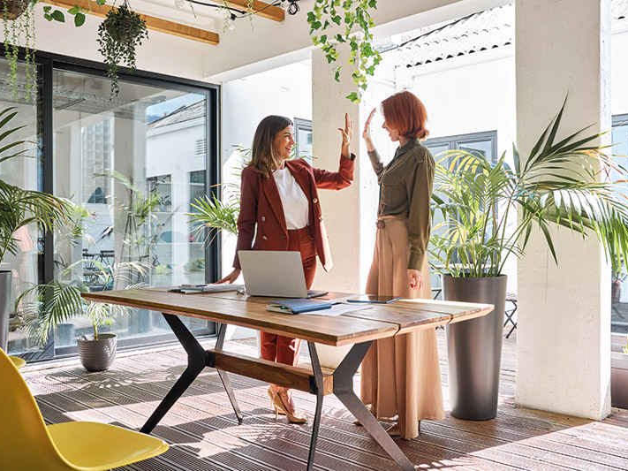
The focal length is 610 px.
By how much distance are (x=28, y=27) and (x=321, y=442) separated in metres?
3.61

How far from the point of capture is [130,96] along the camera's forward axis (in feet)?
17.2

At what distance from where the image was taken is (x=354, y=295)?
8.77 ft

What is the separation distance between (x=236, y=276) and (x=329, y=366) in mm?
1630

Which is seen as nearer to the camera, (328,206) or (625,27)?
(328,206)

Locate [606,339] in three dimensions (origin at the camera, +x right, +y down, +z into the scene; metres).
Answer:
(1.60, 0.57, 3.29)

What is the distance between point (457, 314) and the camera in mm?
2094

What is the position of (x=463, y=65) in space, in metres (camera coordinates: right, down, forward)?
(1.70, -1.93, 6.90)

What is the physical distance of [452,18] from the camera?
13.0 feet

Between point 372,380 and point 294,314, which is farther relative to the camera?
point 372,380

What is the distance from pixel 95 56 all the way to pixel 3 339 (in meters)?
2.38

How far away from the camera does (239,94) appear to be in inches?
233

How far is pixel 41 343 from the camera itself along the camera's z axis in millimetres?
4647

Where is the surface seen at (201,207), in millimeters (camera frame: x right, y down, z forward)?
(-1036, -261, 5627)

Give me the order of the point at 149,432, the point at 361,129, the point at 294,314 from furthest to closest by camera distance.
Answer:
the point at 361,129
the point at 149,432
the point at 294,314

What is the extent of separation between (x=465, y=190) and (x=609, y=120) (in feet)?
2.91

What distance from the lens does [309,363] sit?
4751 millimetres

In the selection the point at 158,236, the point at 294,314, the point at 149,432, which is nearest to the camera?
the point at 294,314

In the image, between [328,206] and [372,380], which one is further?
[328,206]

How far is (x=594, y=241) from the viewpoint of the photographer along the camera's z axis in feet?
10.7

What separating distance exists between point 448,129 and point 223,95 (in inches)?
109

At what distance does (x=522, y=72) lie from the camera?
139 inches

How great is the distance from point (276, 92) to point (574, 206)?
4.00 metres
